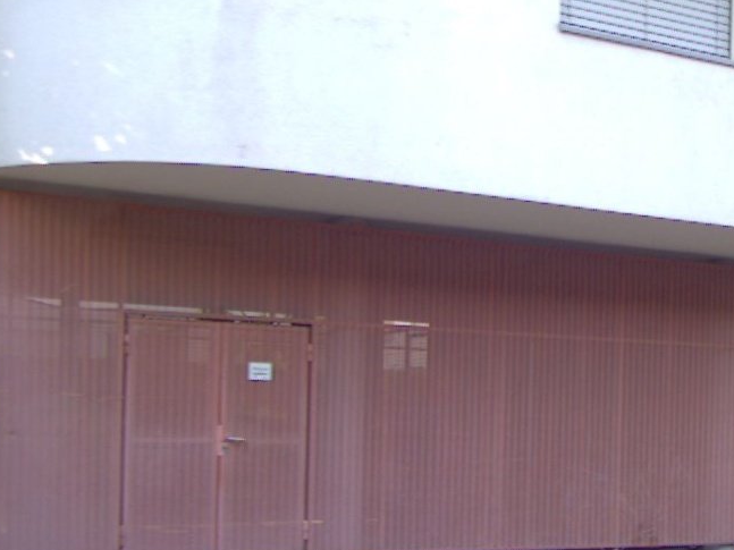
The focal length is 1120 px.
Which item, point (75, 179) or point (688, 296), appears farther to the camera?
point (688, 296)

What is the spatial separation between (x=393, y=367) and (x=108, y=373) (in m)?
2.52

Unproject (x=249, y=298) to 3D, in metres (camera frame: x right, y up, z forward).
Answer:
(-1.00, -0.21, 9.81)

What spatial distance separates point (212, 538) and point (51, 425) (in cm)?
160

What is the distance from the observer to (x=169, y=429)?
943cm

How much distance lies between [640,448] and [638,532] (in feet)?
2.75

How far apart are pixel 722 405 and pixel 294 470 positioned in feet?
15.9

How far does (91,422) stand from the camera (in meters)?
9.21

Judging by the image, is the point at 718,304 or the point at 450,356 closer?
the point at 450,356

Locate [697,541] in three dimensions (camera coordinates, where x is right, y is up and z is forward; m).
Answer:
(3.61, -2.78, 11.73)

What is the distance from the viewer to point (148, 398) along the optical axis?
9.39 metres

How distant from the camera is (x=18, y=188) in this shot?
9.66 metres

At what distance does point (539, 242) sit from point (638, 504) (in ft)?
9.19

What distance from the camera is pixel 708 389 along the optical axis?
38.2 feet

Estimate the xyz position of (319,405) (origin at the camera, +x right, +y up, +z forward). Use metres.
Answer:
(-0.41, -1.12, 9.98)

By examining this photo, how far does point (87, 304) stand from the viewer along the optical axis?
30.4 ft

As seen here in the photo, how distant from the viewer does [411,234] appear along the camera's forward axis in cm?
1040

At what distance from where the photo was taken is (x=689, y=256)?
1244 centimetres

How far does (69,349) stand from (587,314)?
4.97m

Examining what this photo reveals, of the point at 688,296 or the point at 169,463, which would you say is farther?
the point at 688,296

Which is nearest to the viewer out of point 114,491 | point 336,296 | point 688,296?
point 114,491

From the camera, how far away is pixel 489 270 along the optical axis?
10680mm

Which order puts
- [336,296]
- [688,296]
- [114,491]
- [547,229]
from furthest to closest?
1. [688,296]
2. [547,229]
3. [336,296]
4. [114,491]
